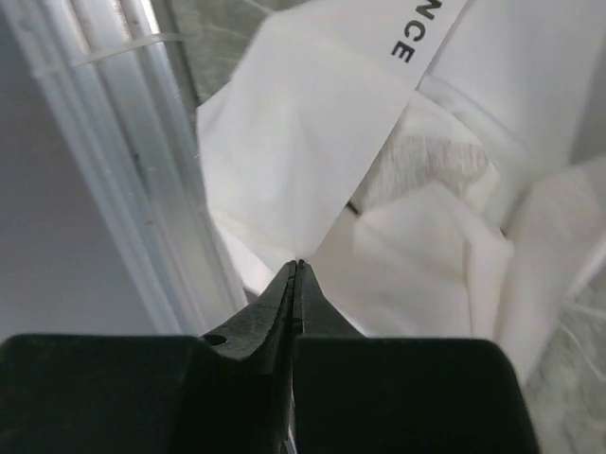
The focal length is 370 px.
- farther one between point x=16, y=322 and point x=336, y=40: Point x=16, y=322
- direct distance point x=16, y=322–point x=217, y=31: 0.348 m
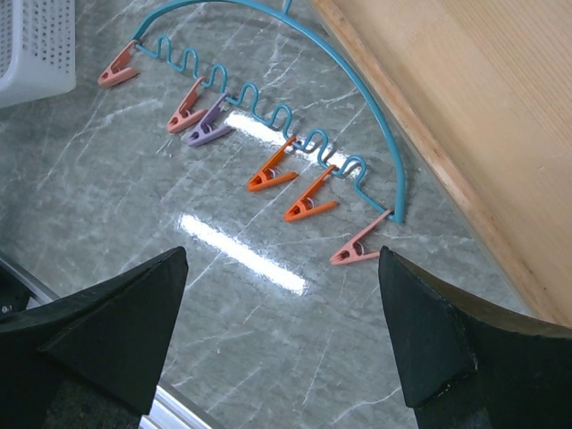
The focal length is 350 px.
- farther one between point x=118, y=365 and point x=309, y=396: Point x=309, y=396
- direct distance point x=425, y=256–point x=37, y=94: 0.529 m
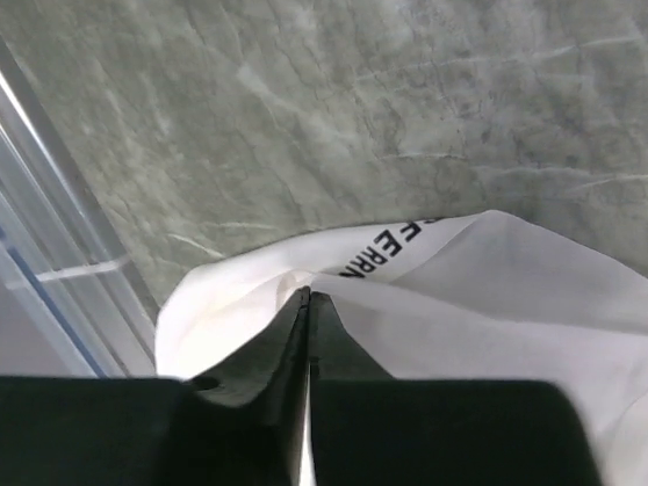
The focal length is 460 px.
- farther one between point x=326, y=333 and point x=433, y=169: Point x=433, y=169
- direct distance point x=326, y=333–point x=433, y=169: 0.056 m
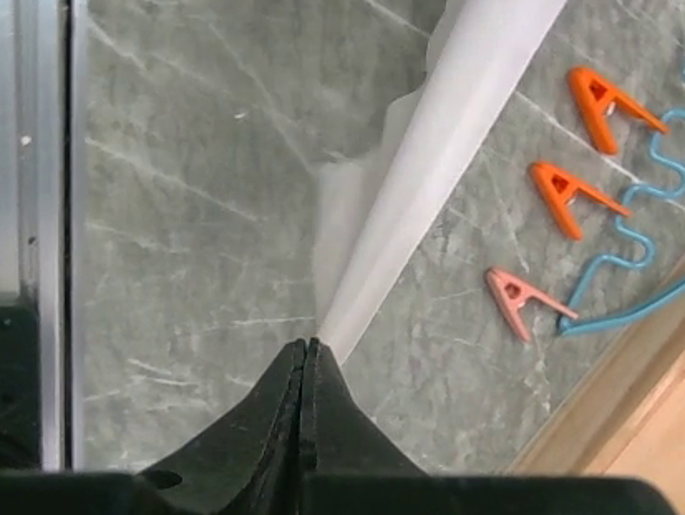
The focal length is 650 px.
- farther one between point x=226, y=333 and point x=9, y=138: Point x=226, y=333
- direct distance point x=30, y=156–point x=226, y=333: 0.135 m
